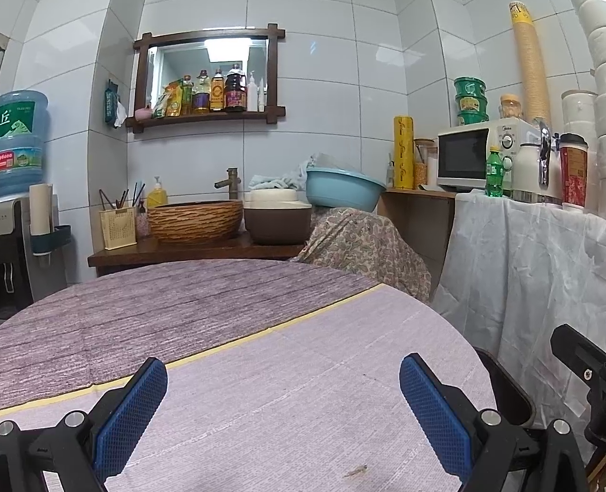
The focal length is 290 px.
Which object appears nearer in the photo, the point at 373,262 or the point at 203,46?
the point at 373,262

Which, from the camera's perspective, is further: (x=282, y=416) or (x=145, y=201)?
(x=145, y=201)

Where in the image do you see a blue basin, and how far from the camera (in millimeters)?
(344, 190), 1052 millimeters

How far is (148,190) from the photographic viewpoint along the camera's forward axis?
1.239m

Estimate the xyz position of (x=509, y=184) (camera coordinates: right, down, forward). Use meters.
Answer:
(0.606, -0.194, 0.685)

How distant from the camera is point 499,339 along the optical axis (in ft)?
2.060

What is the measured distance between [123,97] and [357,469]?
5.027 feet

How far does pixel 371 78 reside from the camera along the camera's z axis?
4.437 ft

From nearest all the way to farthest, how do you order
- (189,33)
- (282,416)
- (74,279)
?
(282,416), (74,279), (189,33)

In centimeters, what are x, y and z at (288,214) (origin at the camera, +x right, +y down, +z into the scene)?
(-4.5, -10.0, 92.7)

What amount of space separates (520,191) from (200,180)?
1266mm

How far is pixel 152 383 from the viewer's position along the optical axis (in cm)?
8.4

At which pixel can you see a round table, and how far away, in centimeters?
(235, 336), 36.0 centimeters

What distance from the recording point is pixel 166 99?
3.625 feet

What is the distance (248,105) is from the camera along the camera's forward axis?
3.928ft

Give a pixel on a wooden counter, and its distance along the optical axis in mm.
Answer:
(188, 251), 897 mm

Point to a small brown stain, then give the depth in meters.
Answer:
[356,471], 0.163 meters

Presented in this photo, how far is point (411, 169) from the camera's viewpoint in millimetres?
1259

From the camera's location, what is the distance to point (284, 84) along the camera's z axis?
128.0cm

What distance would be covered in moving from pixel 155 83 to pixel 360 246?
49.06 inches

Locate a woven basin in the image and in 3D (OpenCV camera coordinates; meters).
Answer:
(195,220), at (-0.357, -0.089, 0.926)

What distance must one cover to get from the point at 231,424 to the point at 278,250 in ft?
2.478

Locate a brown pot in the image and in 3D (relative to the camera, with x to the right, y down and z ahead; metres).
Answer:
(278, 223), at (-0.078, -0.073, 0.929)
